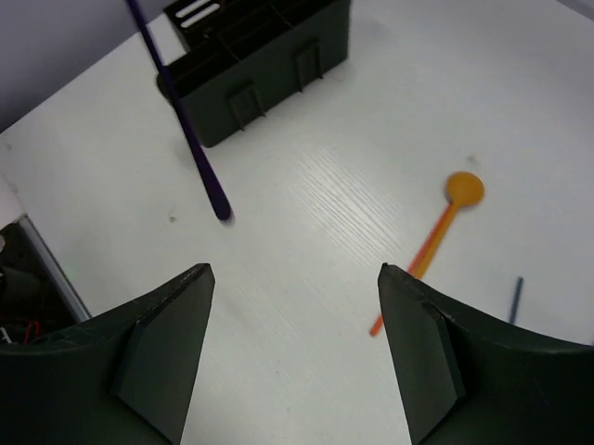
Operator: To tow the orange spoon at (434, 244) further from the centre of the photo, which side of it should the rope be tied to, left or right?
Robot: right
Operator: Reading the picture upward from its lower edge, which comes last, the caddy at (260, 57) or the orange spoon at (434, 244)?
Robot: the caddy
Operator: After giving the photo a quarter turn to the left, is the gripper above or below the orange spoon at (434, 244)?
Robot: below
